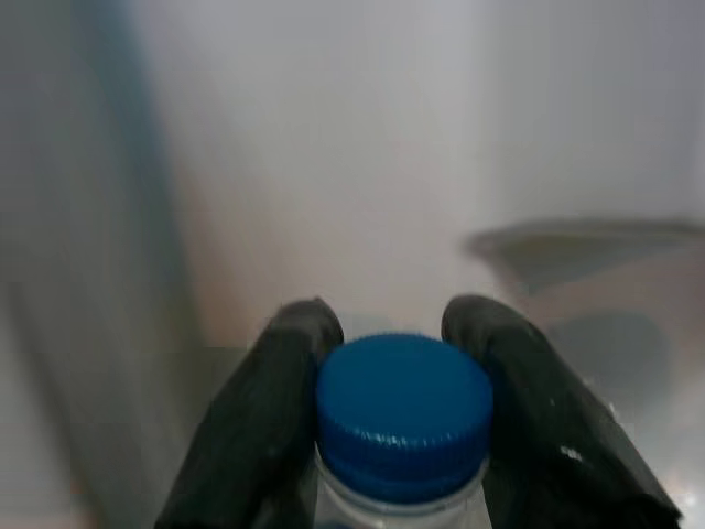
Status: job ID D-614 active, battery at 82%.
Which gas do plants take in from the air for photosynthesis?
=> Carbon dioxide
Q: distance between the point at <497, 388> and the blue cap at <404, 401>?
=> approx. 1.5 cm
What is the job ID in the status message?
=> The job ID is D-614.
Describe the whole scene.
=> Two dark gripper fingers are holding a clear bottle by its blue screw cap. The background is blurry and mostly pale grey and white, with a darker grey shape on the right.
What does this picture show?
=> It shows a gripper with two black fingers holding a bottle with a blue cap against a blurry, pale background.
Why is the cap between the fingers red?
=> The cap between the fingers is blue, not red.
Estimate, in the real 3D scene, the distance from the point at <530, 336> to the point at <326, 358>.
=> approx. 3.3 cm
